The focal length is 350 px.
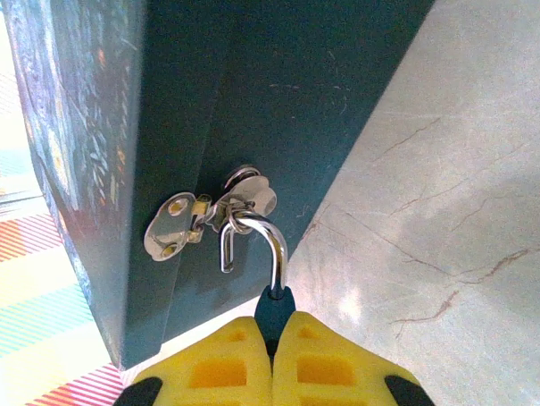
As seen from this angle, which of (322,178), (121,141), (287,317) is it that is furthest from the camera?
(322,178)

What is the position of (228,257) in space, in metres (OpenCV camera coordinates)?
(-0.012, 0.015, 0.097)

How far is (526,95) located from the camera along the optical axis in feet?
0.26

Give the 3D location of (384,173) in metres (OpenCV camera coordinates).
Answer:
(0.036, -0.009, 0.110)

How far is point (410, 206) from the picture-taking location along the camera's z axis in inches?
4.15

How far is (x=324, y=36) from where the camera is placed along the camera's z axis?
7.0 centimetres

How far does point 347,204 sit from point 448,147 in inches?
1.57

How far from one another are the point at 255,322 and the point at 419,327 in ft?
0.19

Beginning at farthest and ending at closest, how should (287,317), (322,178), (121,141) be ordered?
(322,178) → (287,317) → (121,141)

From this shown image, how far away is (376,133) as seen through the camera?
0.11 m

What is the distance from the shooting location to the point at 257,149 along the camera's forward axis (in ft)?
0.27

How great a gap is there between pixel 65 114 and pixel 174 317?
0.07 meters

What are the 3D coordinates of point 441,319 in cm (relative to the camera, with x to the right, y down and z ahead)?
(5.2, 3.5, 10.6)

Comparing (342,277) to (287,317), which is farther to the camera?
(342,277)

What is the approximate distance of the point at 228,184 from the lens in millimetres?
83

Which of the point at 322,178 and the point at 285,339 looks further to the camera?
the point at 322,178

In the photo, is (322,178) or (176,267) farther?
(322,178)

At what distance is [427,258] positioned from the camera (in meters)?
0.10

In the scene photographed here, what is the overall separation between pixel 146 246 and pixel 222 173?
0.02m

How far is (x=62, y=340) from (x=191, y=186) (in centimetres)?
74.6

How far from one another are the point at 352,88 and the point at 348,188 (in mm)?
41

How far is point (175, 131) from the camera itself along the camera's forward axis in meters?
0.06

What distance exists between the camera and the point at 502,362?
0.312 ft
